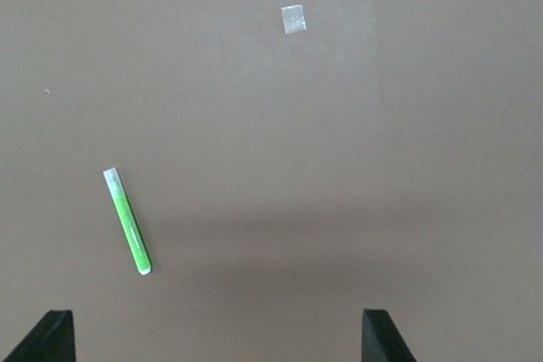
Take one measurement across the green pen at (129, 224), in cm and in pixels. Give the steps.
Actual size ≈ 12.9 cm
Edges: (109, 170), (147, 273)
Size in pixels = √((147 - 109)² + (273 - 170)²) = 110 px
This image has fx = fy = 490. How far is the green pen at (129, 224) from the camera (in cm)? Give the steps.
Depth = focal length · actual size / size in pixels = 490 · 12.9 / 110 = 57.5 cm
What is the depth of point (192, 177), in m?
0.567
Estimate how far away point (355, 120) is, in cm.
54.6
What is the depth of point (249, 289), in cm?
57.1
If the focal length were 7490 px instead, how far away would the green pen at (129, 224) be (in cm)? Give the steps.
Depth = focal length · actual size / size in pixels = 7490 · 12.9 / 110 = 878.4 cm
